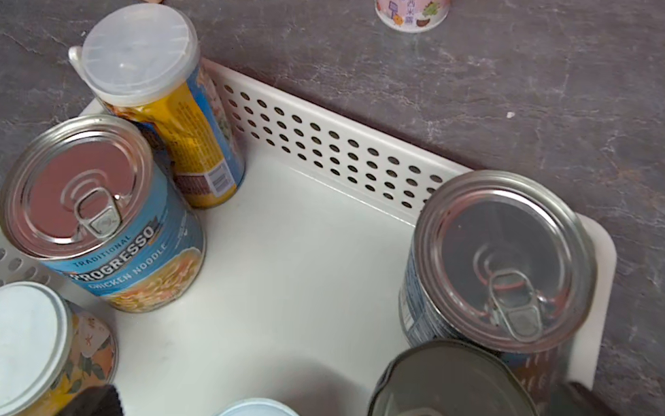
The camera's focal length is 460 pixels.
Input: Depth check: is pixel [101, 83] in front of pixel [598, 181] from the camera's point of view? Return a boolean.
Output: true
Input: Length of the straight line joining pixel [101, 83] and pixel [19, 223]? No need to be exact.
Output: 0.08 metres
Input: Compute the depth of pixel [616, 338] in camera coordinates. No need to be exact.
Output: 0.32 metres
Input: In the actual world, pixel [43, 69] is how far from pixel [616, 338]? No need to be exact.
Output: 0.53 metres
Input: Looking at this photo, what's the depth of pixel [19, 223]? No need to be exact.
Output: 0.25 metres
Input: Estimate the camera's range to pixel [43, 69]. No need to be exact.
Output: 0.44 metres
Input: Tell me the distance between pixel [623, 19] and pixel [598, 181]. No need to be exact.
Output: 0.18 metres
